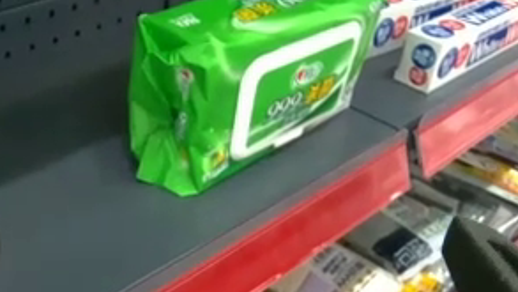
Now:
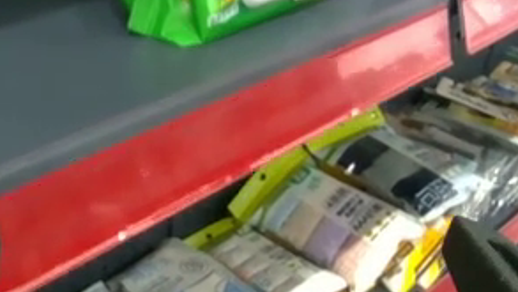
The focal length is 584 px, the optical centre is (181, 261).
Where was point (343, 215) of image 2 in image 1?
[328, 272]
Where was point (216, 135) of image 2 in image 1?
[209, 286]
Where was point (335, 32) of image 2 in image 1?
[307, 184]
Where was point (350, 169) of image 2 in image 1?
hidden
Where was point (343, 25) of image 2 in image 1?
[315, 175]
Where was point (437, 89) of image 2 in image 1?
hidden
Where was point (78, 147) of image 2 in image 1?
out of view
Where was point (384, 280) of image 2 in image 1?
out of view
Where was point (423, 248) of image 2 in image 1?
out of view
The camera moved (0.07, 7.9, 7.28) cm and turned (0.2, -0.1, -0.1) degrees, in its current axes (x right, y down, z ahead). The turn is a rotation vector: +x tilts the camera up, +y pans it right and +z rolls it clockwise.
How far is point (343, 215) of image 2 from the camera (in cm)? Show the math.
In image 1: (328, 272)
Lens distortion: small
Without the rotation = (328, 272) rotated by (-0.2, 0.1, 0.1) degrees = (329, 274)
Parallax in y = 274 - 215 = 59 px
Pixels from centre = 274 - 261 = 13 px
Depth = (focal length * move down - pixels from centre * move ahead) / parallax = (584 * 7.9 - 13 * 7.28) / 59 = (4613.6 - 94.64) / 59 = 4518.96 / 59 = 76.6 cm
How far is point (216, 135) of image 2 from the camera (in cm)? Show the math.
In image 1: (209, 286)
Lens distortion: small
Without the rotation = (209, 286) rotated by (-0.2, 0.1, 0.1) degrees = (210, 288)
Parallax in y = 288 - 135 = 153 px
Pixels from centre = 288 - 261 = 27 px
Depth = (focal length * move down - pixels from centre * move ahead) / parallax = (584 * 7.9 - 27 * 7.28) / 153 = (4613.6 - 196.56) / 153 = 4417.04 / 153 = 28.9 cm
